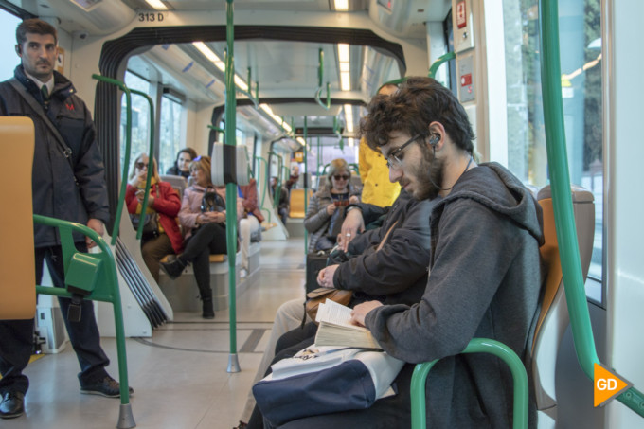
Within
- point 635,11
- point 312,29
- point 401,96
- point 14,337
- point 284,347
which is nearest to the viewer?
point 635,11

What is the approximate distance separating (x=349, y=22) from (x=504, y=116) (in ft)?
6.94

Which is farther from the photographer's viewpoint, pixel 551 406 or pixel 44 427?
pixel 44 427

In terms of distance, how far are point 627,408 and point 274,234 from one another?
11890 mm

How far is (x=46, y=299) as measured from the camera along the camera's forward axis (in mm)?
3258

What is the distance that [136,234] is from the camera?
4.14 meters

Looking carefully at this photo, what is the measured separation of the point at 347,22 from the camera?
4.39 metres

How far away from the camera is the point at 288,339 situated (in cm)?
188

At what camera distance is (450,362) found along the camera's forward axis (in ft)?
3.70

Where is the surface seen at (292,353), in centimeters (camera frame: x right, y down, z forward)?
(-10, 45, 165)

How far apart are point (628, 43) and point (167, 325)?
3.73 m

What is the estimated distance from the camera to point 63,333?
3.39m

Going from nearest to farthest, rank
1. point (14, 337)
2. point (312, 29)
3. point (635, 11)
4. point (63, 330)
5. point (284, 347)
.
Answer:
point (635, 11) → point (284, 347) → point (14, 337) → point (63, 330) → point (312, 29)

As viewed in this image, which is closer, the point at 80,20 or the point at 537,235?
the point at 537,235

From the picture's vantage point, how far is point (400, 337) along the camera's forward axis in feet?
3.61

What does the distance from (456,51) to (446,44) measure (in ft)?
4.04

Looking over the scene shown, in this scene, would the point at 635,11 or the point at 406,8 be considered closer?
the point at 635,11

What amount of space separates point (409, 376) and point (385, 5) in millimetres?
3405

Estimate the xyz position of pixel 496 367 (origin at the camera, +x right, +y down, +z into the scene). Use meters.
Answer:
(0.39, 0.34, 1.14)

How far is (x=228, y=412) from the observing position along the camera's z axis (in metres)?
2.40

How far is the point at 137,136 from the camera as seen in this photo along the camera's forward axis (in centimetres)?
741

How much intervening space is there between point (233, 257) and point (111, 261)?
104 cm

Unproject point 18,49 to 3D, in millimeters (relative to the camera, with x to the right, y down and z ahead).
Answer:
(-1431, -777, 2406)
